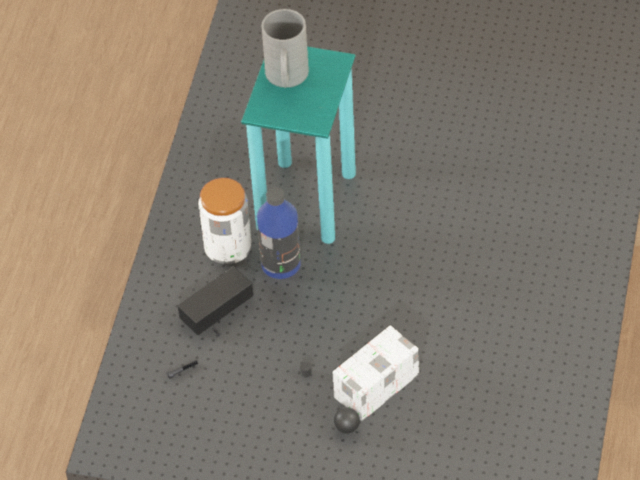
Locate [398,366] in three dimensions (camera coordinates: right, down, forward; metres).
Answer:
(0.127, 0.205, 3.685)

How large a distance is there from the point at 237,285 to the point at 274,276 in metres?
0.081

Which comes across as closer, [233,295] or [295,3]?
[233,295]

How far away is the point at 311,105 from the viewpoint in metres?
3.737

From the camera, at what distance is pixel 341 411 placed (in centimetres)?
367.0

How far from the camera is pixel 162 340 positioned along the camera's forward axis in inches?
150.42

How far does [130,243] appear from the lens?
16.107 ft

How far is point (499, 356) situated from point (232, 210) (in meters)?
0.508

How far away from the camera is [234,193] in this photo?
150.54 inches

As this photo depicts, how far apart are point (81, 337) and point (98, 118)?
0.608m

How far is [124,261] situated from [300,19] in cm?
129.4

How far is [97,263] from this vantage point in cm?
487.9

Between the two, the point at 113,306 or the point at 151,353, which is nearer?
the point at 151,353

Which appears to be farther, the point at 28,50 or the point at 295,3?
the point at 28,50

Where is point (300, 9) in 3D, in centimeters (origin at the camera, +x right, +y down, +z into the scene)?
(-3.7, -43.4, 428.1)

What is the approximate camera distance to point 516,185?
157.41 inches

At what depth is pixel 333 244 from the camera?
3.933 meters
